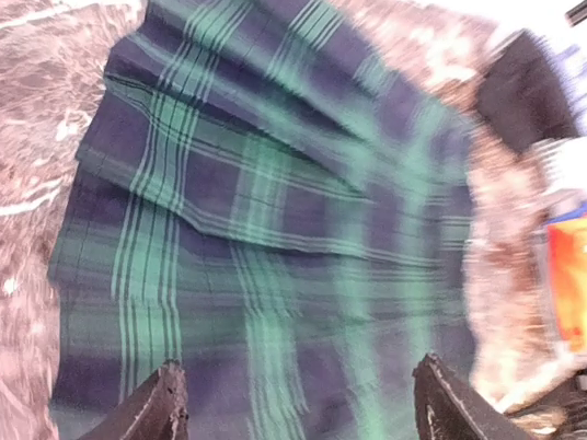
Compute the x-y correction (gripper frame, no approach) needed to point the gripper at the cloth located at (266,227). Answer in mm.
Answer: 24 mm left, 65 mm down
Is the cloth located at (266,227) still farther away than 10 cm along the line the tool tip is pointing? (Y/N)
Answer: Y
